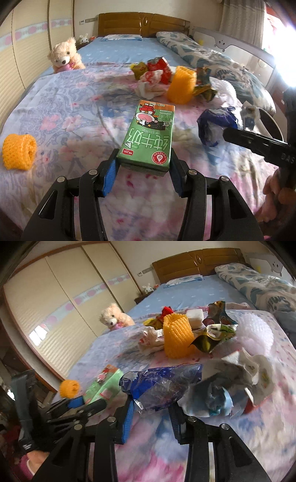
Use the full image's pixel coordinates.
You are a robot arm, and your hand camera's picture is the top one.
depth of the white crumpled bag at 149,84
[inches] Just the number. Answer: 8.9
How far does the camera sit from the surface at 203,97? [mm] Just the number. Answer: 231
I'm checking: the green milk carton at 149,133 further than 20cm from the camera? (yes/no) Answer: No
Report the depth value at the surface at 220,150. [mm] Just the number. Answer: 169
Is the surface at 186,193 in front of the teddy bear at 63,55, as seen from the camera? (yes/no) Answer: Yes
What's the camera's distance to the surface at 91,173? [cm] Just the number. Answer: 7.3
